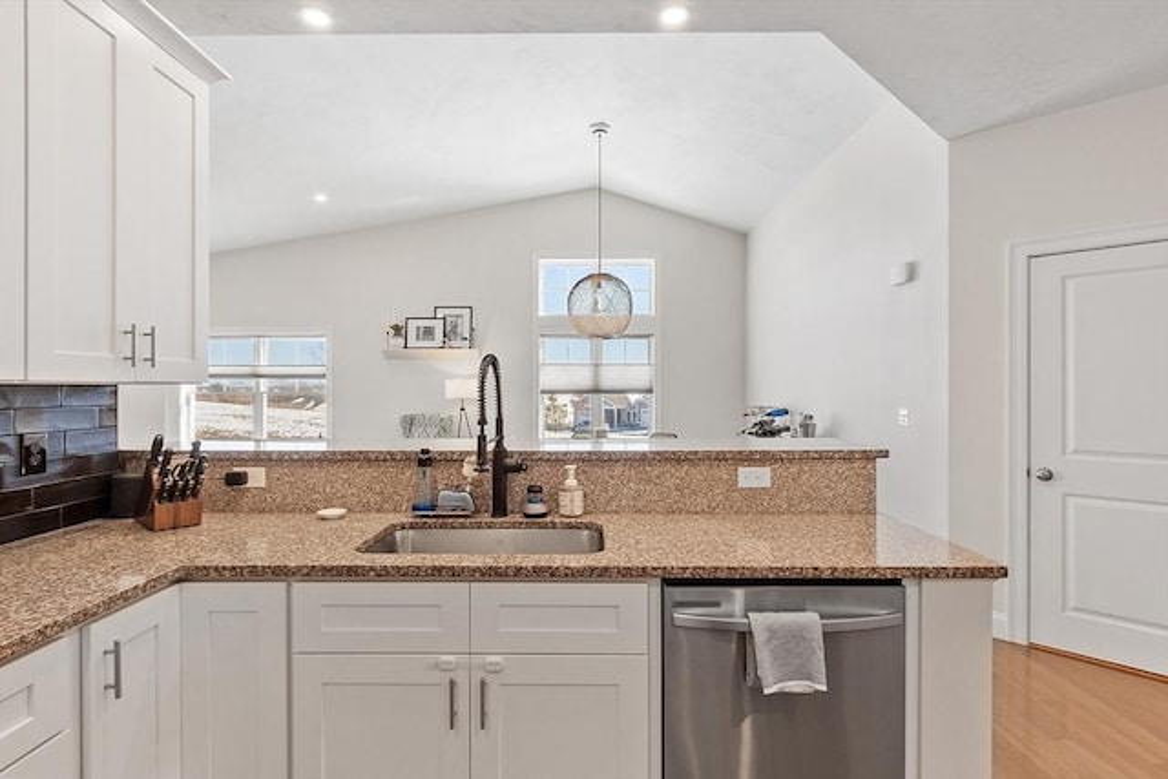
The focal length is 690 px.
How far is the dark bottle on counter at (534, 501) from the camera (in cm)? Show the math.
Edge pixels: (536, 484), (536, 518)
Real size ~ 10.5 cm
Size in the image = 518 - 484 = 34 px
Depth = focal length * real size / size in the image = 690 * 10.5 / 34 = 213.1 cm
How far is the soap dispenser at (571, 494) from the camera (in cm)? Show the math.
Edge pixels: (571, 464), (571, 517)
Real size ~ 16.4 cm
Size in the image = 517 - 464 = 53 px
Depth = focal length * real size / size in the image = 690 * 16.4 / 53 = 213.5 cm
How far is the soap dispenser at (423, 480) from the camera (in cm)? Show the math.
Edge pixels: (423, 447), (423, 513)
Real size ~ 20.5 cm
Size in the image = 513 - 447 = 66 px
Depth = focal length * real size / size in the image = 690 * 20.5 / 66 = 214.3 cm
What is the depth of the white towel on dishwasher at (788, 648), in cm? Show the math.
Edge pixels: (789, 611), (789, 693)
Real size ~ 18.0 cm
Size in the image = 693 - 611 = 82 px
Depth = focal length * real size / size in the image = 690 * 18.0 / 82 = 151.5 cm
